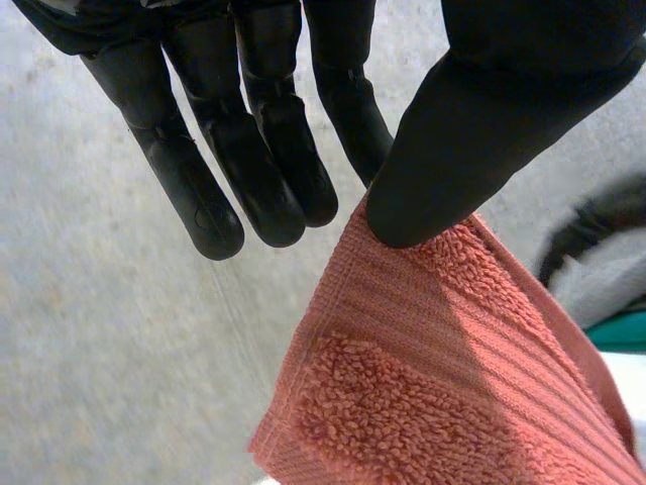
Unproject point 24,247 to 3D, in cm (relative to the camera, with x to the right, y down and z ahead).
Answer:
(-46.0, 0.2, 60.3)

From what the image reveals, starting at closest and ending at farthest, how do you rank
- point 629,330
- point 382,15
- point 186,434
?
1. point 629,330
2. point 186,434
3. point 382,15

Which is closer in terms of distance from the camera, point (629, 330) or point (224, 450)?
point (629, 330)

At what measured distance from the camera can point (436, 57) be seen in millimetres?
1013

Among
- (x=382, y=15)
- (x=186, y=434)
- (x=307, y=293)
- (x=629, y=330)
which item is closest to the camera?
(x=629, y=330)

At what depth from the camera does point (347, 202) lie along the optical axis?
2.723ft

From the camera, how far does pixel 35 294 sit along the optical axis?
59.6 cm

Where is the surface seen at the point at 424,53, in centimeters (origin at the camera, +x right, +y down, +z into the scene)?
(25.5, -49.0, 100.0)

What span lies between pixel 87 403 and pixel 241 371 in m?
0.23

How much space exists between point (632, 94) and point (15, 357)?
5.843ft

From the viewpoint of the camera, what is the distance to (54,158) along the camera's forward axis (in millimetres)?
642

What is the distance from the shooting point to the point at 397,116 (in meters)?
0.92

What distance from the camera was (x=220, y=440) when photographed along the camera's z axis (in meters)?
0.65

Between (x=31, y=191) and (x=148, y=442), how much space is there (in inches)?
17.14

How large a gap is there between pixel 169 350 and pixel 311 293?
268 mm

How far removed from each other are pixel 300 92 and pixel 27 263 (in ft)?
1.93

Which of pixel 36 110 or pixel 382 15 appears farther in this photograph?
pixel 382 15

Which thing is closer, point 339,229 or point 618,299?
point 618,299

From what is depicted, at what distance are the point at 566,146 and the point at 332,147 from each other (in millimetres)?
743

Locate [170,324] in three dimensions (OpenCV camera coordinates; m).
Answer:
(-0.256, 0.131, 0.657)

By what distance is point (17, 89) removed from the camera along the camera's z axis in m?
0.64

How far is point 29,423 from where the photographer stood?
0.56 metres

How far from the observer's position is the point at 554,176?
1.09 metres
